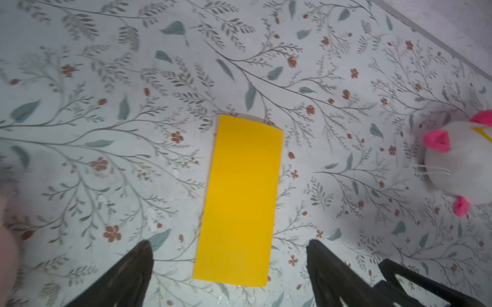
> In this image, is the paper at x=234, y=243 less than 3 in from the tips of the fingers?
No.
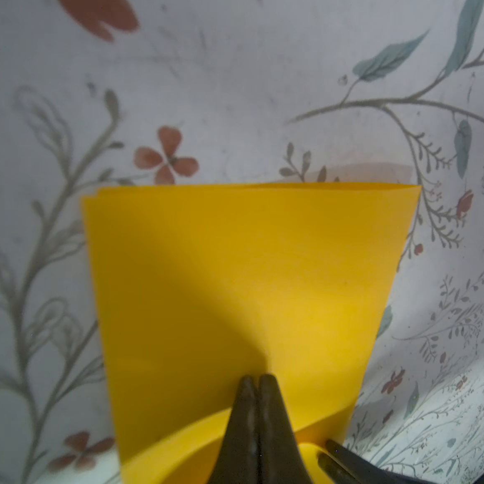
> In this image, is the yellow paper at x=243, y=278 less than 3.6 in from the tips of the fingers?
Yes.
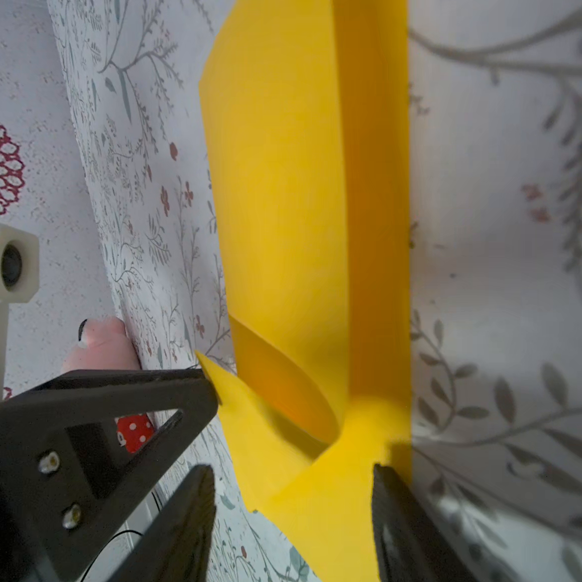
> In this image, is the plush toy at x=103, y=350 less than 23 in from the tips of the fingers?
Yes.
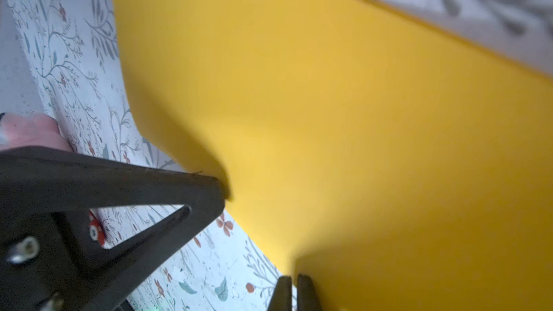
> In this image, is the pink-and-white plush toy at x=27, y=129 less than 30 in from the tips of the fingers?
Yes.
